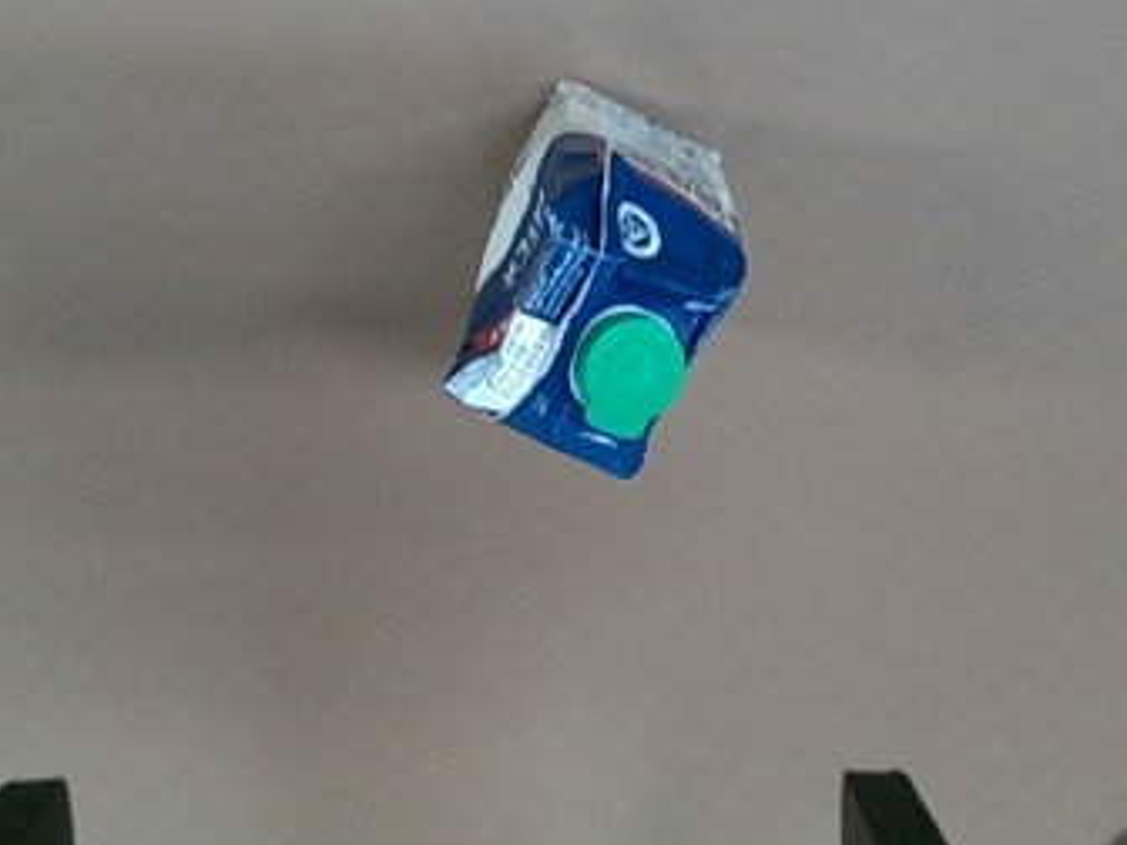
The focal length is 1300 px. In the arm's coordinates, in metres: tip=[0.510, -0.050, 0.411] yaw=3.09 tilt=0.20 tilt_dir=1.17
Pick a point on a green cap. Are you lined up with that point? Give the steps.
Green cap: at (628, 360)
Spot straight below the gripper: (550, 308)
Offset right in the picture: about 0.022 m
Offset up in the picture: about -0.016 m
Picture right, in the arm's axes = (cos(yaw), sin(yaw)) = (cos(3.09), sin(3.09)) = (-0.999, 0.052)
Picture up, in the arm's axes = (-sin(yaw), cos(yaw)) = (-0.052, -0.999)
Move = offset right * picture right + offset up * picture up = 0.022 * (-0.999, 0.052) + (-0.016) * (-0.052, -0.999) = (-0.021, 0.017) m
Goal = tip + move = (0.510, -0.050) + (-0.021, 0.017) = (0.489, -0.033) m
Distance to move = sqrt((-0.021)^2 + 0.017^2) = 0.027 m
Lined up (within 0.02 m)? 0.027 >= 0.02, so no
